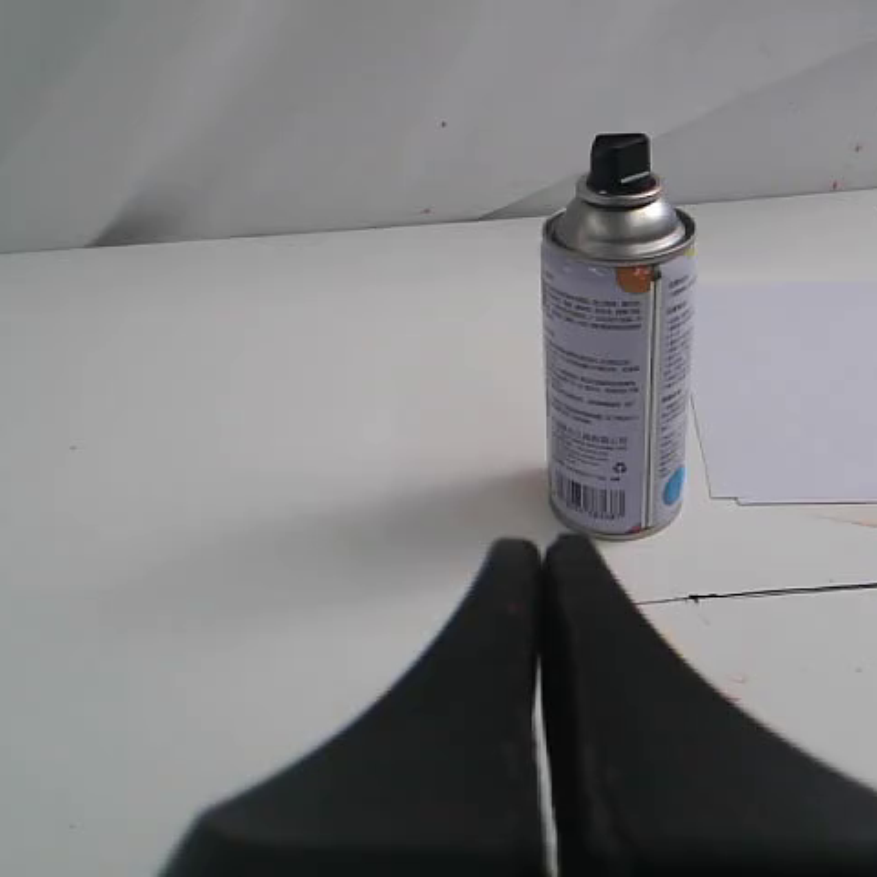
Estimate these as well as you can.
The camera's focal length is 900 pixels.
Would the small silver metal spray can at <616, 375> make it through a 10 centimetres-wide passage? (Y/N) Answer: Y
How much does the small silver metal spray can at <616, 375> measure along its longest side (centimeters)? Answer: 16.5 centimetres or so.
